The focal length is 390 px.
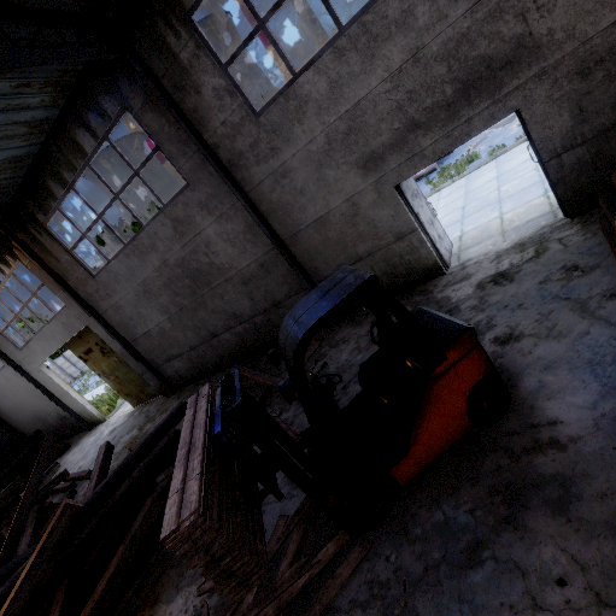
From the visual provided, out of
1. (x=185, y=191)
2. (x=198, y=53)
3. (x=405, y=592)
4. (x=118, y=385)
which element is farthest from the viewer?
(x=118, y=385)

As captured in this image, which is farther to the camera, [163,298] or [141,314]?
[141,314]

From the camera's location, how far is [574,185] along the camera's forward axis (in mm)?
6572

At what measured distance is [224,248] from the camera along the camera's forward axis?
395 inches

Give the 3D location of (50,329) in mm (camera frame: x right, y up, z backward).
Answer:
(-10074, -860, -15360)

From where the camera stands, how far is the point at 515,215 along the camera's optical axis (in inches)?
342

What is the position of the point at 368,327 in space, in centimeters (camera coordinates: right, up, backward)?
(137, -44, -866)

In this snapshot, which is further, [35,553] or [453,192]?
[453,192]

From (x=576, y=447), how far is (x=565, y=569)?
1145 mm

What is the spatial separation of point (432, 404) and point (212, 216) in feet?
24.1

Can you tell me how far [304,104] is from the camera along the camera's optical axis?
7.39 meters

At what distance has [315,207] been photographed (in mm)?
8506

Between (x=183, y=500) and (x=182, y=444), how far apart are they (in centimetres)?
111

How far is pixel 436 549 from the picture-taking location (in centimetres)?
373

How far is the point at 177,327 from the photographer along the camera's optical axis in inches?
494

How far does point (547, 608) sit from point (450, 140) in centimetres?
666

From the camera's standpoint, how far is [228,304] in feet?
36.6

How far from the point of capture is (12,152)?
9714 millimetres

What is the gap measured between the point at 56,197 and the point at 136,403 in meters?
9.31

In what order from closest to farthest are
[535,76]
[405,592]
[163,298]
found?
[405,592], [535,76], [163,298]

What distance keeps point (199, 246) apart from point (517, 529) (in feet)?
29.9

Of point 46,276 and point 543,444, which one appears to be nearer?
point 543,444

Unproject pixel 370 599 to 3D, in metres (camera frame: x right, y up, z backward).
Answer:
(0.63, -2.91, -3.75)
